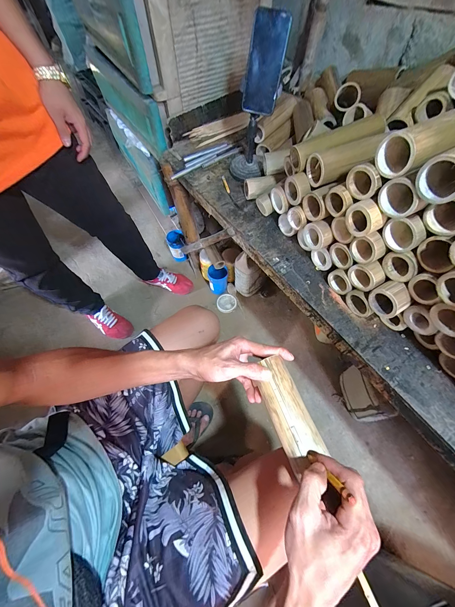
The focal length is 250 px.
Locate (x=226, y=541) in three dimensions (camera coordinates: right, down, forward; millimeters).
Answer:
(-1, 309, 320)

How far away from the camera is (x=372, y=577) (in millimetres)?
502

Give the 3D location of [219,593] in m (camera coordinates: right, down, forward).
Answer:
(-0.010, 0.359, 0.305)

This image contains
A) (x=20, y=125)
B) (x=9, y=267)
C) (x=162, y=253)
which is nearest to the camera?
(x=20, y=125)

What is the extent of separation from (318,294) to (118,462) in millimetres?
486

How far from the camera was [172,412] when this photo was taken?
1.722ft

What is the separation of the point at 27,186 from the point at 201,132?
0.532 m

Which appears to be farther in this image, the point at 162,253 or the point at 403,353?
the point at 162,253

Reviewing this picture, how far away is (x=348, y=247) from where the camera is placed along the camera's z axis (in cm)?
45.5

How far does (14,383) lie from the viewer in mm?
322

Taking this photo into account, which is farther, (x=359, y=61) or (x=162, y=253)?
(x=162, y=253)

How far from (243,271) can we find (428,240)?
68.1cm

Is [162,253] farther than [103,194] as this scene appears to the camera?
Yes

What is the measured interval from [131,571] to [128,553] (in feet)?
0.064

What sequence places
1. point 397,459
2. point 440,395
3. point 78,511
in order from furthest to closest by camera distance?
point 397,459
point 440,395
point 78,511

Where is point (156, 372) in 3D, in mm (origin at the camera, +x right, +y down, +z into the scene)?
(-110, 107, 381)

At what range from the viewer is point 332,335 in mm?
501

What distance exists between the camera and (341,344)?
494 mm

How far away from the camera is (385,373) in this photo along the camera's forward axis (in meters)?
0.442

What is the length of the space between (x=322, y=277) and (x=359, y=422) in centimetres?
59.8

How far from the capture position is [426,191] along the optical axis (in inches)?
12.32

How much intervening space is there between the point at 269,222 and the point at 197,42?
1.742 ft

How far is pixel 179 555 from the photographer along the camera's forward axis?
12.57 inches
